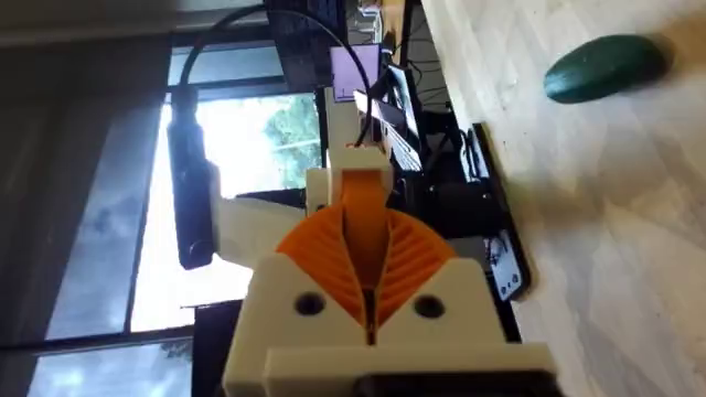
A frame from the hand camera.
Could you estimate how far point (299, 82) is from the camera? (Unit: feet) about 7.2 ft
Find the distance between point (4, 278) and the camera. (Unit: feet) about 7.6 ft
how far point (4, 278) from point (17, 29)
(Unit: feet) about 6.2 ft
Which one's further back, point (507, 238) or point (247, 108)? point (247, 108)
Range to point (17, 29)? (Unit: feet) about 9.8 ft
what's the real distance point (299, 82) to point (498, 201)
(Unit: feet) about 6.3 ft
Tell me how far into the scene point (498, 201) sits, measured from the camera. (Unit: feet) about 1.4 ft
If I'm looking through this camera, how far away is point (50, 280)? (Unit: feet) about 7.7 ft
